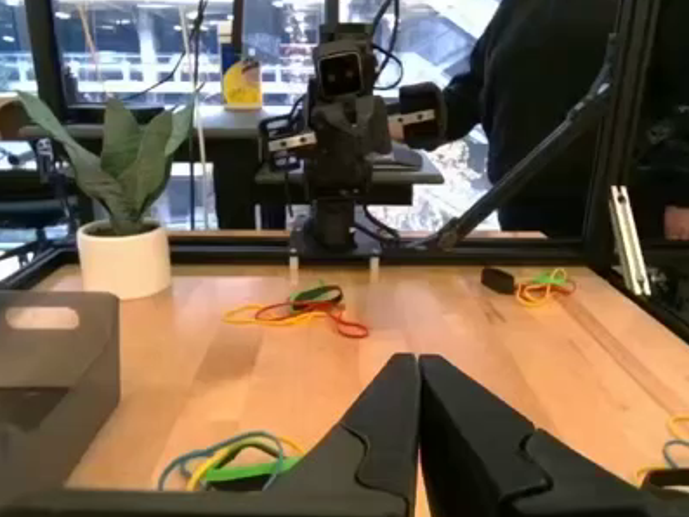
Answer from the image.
- sensor-to-spot at pixel (x=162, y=40) distance: 2831 millimeters
- range the spot at pixel (x=151, y=458) to the spot at pixel (x=342, y=448): 350 millimeters
- the spot at pixel (x=191, y=382) z distance from camera: 467 millimeters
- measured depth of the spot at pixel (x=342, y=448): 67 millimeters
- the spot at pixel (x=151, y=458) depth (from camera): 372 millimeters
